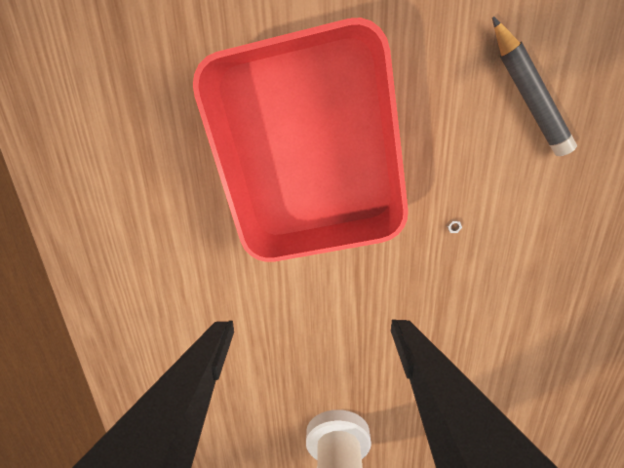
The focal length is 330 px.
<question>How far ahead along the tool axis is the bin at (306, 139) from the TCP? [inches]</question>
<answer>~9 in.</answer>
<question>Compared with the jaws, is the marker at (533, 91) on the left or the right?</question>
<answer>Right.</answer>
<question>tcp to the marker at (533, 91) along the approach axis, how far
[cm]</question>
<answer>~22 cm.</answer>
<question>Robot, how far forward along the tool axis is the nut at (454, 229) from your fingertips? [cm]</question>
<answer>~23 cm.</answer>
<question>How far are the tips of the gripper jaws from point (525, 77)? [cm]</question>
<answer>~30 cm.</answer>
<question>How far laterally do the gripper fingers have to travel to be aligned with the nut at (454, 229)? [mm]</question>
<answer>153 mm to the right.</answer>
